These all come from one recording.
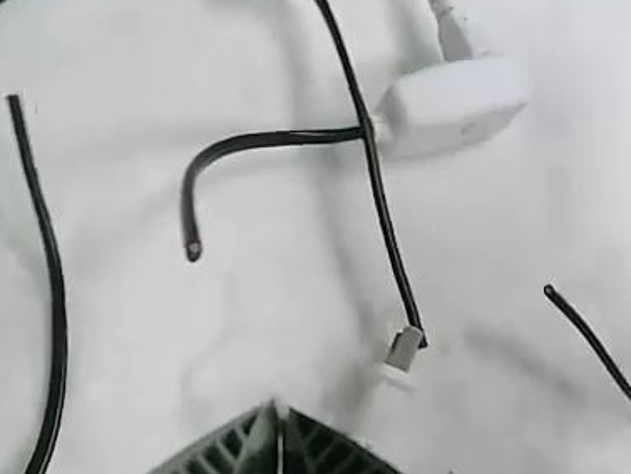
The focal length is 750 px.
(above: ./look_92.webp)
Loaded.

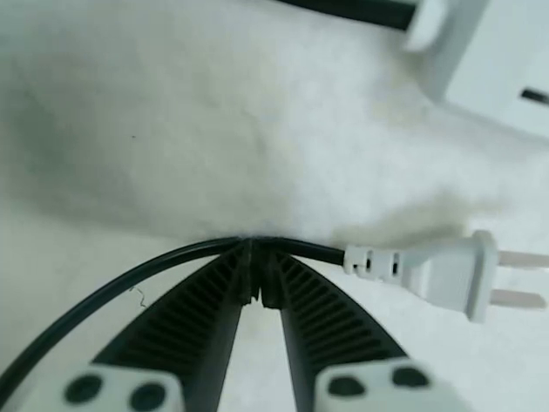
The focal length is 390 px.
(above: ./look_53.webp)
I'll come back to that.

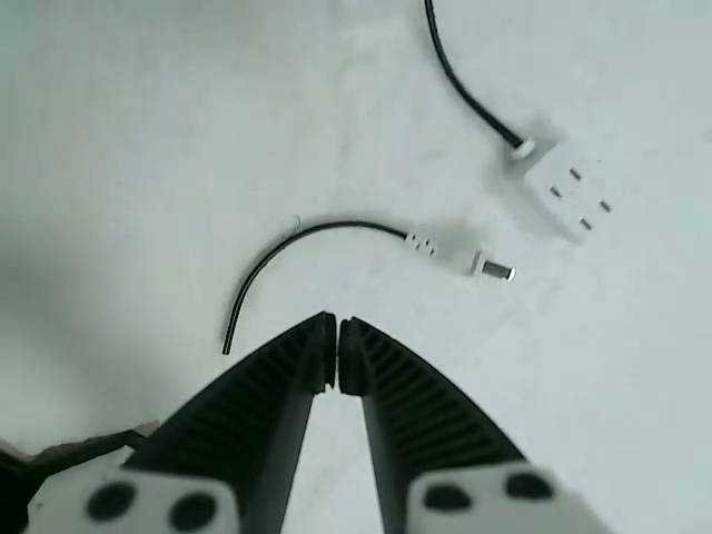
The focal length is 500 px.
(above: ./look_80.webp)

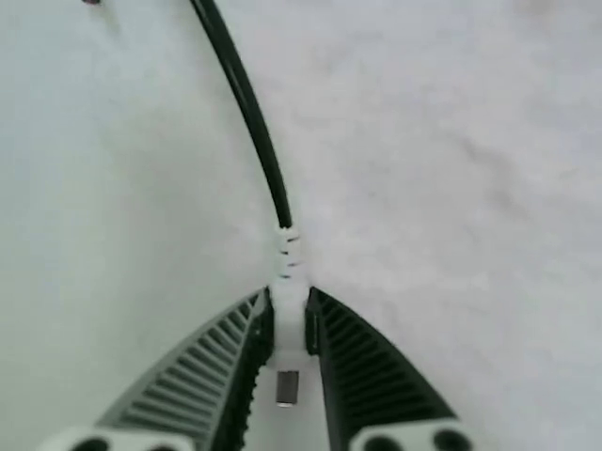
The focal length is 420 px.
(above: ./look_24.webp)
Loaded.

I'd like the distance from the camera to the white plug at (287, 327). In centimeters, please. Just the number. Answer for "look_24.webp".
12.5

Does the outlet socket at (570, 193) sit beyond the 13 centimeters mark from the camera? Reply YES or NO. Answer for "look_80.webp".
YES.

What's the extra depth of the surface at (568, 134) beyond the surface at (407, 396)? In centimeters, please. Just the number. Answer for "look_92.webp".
5.2

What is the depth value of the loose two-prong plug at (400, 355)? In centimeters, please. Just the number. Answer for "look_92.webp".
25.3

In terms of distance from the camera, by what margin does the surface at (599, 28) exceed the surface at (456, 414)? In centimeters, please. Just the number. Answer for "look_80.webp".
15.4

